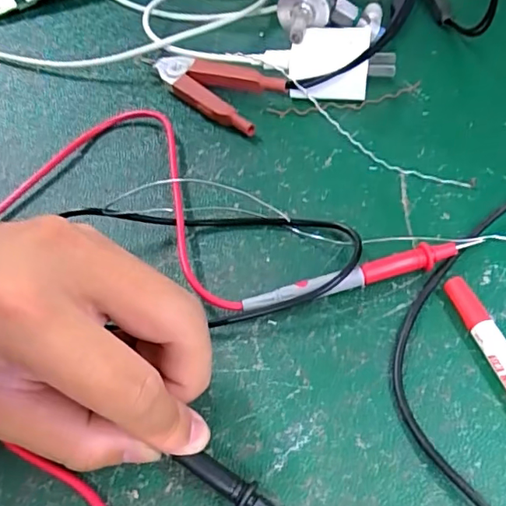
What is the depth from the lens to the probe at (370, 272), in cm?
24.1
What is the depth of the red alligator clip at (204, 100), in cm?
32.5
